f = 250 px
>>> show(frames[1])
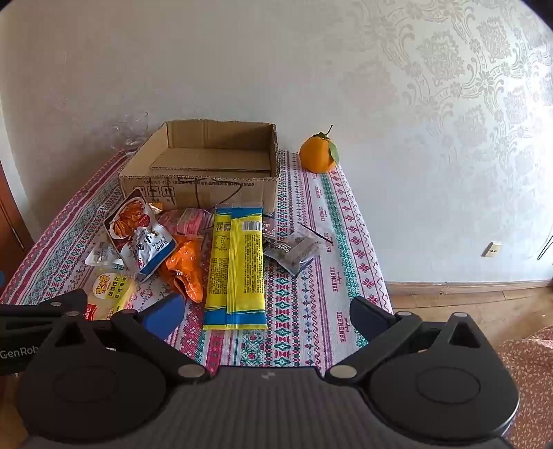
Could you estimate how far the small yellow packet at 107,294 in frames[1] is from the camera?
about 0.253 m

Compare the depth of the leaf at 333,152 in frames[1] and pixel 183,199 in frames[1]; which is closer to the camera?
pixel 183,199 in frames[1]

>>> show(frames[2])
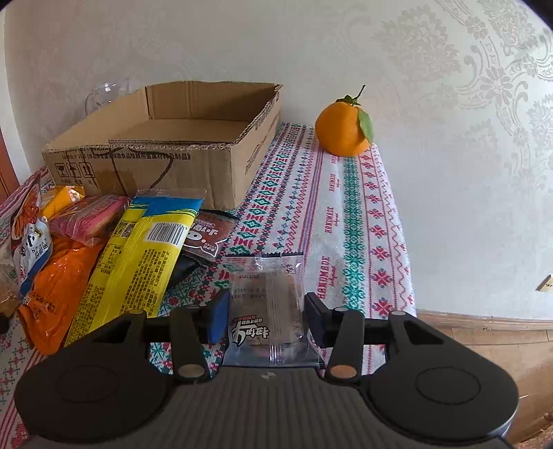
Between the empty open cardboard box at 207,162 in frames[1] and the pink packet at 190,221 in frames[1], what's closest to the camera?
the pink packet

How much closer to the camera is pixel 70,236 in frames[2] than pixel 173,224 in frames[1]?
0.161 m

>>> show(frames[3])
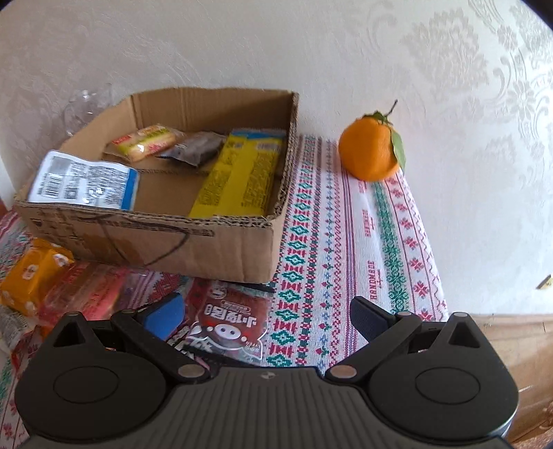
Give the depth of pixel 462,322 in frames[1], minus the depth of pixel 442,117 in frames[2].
-0.277 m

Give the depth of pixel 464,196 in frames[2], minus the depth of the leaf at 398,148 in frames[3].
0.162 m

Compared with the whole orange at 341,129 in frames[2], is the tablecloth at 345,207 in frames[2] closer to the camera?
yes

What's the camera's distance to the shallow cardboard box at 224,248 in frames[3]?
about 0.155 m

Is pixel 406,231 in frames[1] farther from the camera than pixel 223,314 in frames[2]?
yes

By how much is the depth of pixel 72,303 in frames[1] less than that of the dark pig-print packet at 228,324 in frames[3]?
0.049 m

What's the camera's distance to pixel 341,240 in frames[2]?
about 0.224 m

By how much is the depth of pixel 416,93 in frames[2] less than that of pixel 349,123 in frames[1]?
0.234 m

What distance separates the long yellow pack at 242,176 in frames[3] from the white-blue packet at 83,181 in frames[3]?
about 0.163 m

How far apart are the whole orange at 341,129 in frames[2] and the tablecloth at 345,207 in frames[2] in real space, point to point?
about 0.127 m

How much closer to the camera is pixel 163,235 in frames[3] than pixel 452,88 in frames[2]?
0.154 m

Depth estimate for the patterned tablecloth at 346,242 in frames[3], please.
about 0.237 m

